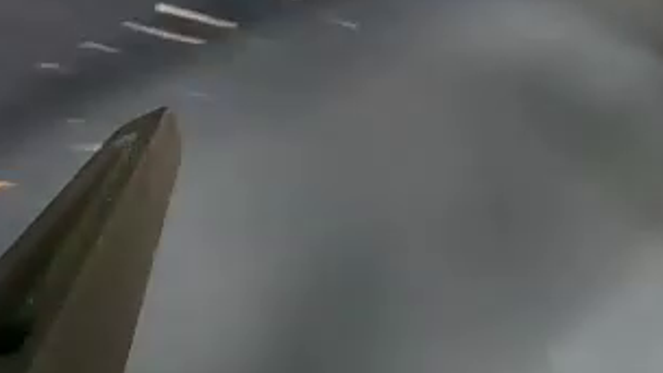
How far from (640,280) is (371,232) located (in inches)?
4.60

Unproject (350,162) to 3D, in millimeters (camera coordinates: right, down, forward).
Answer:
(10, -12, 347)

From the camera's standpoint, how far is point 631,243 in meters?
0.30

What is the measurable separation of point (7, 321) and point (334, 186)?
0.26m

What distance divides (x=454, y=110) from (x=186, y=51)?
139 millimetres

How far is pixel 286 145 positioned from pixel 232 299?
0.295ft

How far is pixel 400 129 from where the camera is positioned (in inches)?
14.12

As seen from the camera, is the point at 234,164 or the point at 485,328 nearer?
the point at 485,328

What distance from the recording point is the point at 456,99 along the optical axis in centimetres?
36.9

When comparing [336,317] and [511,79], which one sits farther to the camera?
[511,79]

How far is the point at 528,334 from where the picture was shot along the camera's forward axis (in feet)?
0.92

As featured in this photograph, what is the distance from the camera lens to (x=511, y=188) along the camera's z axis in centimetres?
32.8

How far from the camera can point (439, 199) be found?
1.073 ft

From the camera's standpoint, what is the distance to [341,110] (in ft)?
1.22

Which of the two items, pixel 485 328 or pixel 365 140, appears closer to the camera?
pixel 485 328

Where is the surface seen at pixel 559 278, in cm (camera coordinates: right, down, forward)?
(9.6, 3.9, 29.4)

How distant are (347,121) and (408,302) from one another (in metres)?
0.11

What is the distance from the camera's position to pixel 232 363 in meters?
0.28

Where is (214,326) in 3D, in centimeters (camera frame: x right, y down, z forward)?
(-4.6, 5.6, 29.3)

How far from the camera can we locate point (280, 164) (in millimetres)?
349

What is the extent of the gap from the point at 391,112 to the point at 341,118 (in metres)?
0.03
